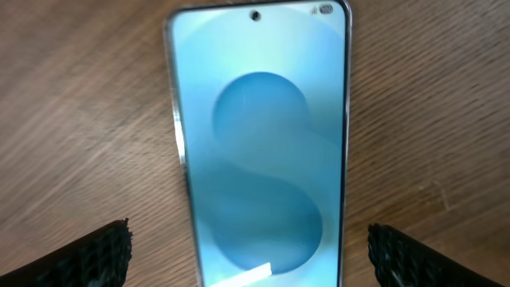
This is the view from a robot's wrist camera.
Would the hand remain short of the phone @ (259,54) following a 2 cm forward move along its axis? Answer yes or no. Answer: Yes
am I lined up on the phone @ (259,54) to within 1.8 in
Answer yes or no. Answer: No
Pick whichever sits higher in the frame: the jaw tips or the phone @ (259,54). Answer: The phone @ (259,54)
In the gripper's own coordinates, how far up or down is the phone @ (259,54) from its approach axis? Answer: Up: 5.9 cm
